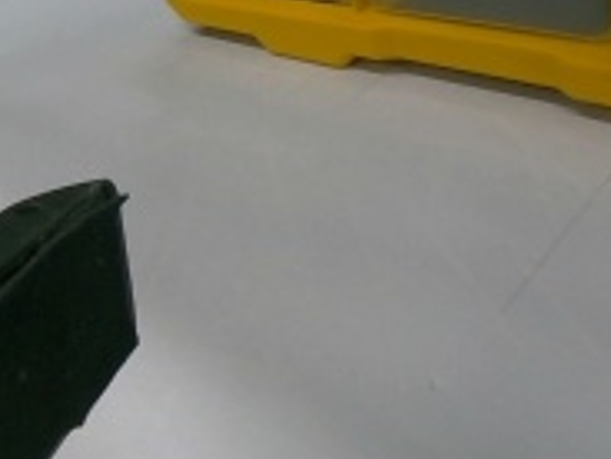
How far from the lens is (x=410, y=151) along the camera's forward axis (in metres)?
0.263

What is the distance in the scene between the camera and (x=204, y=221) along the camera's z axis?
0.264m

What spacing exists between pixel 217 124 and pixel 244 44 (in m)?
0.077

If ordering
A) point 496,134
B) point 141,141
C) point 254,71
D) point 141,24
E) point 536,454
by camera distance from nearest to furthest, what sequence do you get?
point 536,454 → point 496,134 → point 141,141 → point 254,71 → point 141,24

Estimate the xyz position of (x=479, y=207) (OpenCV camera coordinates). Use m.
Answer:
(0.057, -0.007, 0.228)

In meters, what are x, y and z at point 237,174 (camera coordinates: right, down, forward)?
(-0.025, -0.021, 0.283)

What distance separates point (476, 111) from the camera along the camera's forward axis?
27.1 centimetres

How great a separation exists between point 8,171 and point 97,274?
0.268 meters

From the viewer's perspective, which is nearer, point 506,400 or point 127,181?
point 506,400

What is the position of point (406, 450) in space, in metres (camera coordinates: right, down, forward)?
(0.024, 0.051, 0.169)

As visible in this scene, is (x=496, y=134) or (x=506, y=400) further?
(x=496, y=134)

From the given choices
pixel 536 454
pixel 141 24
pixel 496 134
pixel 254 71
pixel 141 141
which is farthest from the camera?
pixel 141 24

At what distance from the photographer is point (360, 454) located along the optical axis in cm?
17.2

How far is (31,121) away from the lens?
36.8 cm

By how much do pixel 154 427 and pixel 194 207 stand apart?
96 millimetres

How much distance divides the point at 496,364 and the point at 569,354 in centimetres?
1.8

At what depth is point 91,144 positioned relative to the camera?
33.3cm

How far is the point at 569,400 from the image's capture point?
6.49 inches

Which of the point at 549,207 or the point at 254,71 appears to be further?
the point at 254,71

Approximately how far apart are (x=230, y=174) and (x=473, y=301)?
0.121m

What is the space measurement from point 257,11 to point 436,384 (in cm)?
22.5

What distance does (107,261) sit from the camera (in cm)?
8.9

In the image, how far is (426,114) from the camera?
27.8 cm
